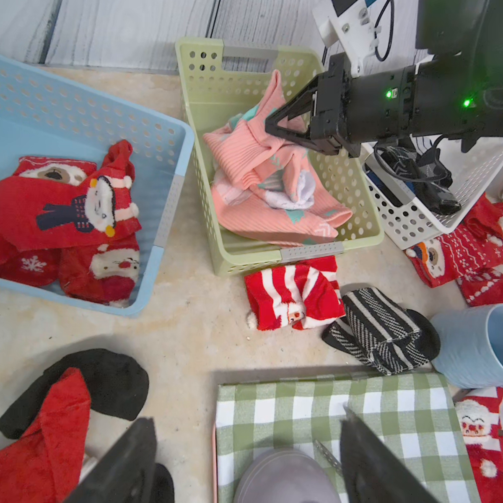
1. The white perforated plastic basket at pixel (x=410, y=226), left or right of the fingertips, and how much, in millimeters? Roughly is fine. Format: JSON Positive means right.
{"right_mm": 243}
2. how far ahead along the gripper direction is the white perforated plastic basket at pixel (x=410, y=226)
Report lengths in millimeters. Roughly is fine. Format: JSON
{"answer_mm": 320}
